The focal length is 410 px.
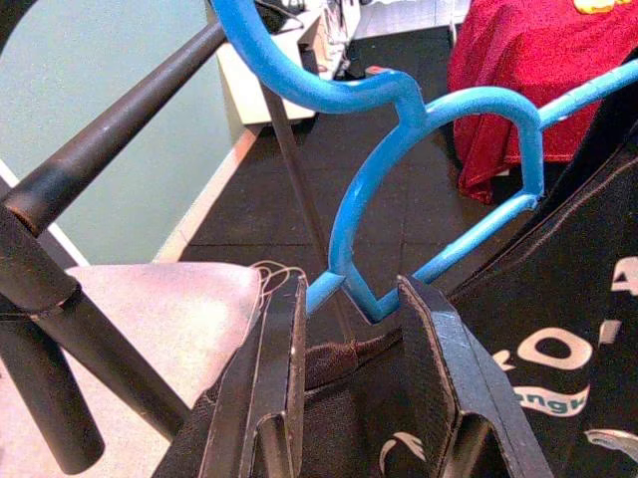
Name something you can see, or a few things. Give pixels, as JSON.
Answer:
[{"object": "blue hanger", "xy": [399, 169]}]

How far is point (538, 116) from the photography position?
0.139 m

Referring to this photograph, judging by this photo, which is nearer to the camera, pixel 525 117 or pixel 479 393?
pixel 479 393

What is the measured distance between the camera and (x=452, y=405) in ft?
0.220

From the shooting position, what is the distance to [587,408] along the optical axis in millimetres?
145

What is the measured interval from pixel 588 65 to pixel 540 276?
3.883 ft

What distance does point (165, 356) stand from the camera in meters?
0.699

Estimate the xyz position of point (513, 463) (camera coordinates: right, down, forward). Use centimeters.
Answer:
(3.1, 3.6, 6.4)

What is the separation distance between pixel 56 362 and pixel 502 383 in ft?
0.467

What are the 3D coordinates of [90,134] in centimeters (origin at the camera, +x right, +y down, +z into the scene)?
(-8.6, -3.8, 15.3)

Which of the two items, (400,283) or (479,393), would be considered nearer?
(479,393)

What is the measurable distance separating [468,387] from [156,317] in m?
0.788

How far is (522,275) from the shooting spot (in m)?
0.112

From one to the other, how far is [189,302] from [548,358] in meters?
0.727

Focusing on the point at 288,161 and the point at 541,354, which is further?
the point at 288,161

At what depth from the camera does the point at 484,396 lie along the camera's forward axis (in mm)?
68

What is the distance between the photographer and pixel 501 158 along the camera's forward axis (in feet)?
3.960

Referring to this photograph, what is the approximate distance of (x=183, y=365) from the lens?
0.678m
